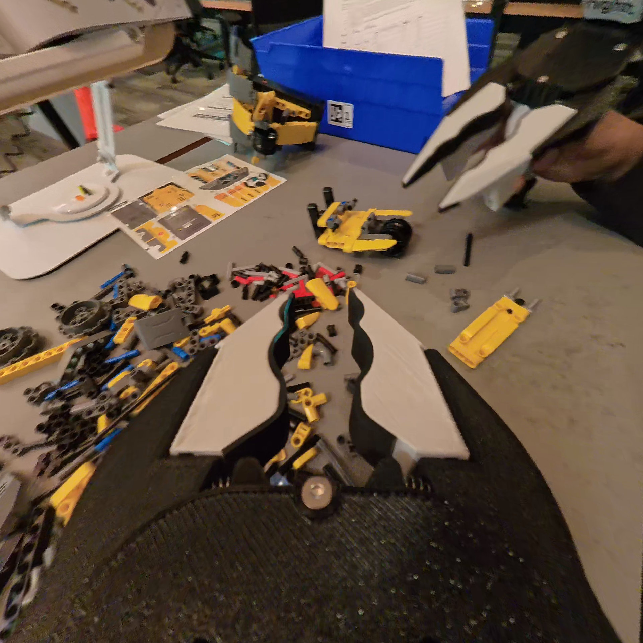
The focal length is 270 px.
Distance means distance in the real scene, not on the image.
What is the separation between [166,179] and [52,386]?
295mm

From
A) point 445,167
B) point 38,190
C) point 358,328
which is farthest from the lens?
point 38,190

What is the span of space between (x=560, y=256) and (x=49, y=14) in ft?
1.525

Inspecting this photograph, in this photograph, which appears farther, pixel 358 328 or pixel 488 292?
pixel 488 292

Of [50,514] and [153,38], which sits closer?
[50,514]

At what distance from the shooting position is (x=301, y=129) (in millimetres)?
359

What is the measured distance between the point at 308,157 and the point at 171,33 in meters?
0.188

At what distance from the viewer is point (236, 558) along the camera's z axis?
1.72 inches

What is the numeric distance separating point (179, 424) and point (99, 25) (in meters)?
0.341

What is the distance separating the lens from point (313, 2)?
1575 millimetres

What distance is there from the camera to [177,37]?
315.5 centimetres

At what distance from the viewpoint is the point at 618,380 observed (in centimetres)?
18.9

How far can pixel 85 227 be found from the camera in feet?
1.019

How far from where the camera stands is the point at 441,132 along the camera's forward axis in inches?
8.83

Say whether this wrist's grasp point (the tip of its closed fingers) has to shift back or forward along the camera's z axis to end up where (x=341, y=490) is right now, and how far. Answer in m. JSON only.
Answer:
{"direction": "back", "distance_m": 0.100}

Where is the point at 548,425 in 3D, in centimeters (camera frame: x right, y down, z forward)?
(14.7, 6.7, 17.4)

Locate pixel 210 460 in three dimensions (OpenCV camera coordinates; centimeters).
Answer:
(-2.5, 3.2, 6.2)

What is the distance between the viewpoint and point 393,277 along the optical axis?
254 millimetres

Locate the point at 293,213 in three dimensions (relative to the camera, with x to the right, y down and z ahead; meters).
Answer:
(-0.033, -0.127, 0.318)

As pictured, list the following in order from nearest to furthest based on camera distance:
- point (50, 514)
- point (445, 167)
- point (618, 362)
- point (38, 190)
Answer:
1. point (50, 514)
2. point (618, 362)
3. point (445, 167)
4. point (38, 190)

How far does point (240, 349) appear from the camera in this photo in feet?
0.307

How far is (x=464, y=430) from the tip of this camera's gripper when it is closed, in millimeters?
101

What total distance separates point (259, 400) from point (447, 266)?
232 millimetres

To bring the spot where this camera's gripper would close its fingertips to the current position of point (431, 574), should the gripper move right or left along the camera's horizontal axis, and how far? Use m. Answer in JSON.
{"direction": "right", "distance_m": 0.017}

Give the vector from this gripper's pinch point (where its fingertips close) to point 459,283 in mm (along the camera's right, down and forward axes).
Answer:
(126, -20, 93)

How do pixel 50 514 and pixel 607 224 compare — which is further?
pixel 607 224

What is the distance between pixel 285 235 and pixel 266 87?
0.716 feet
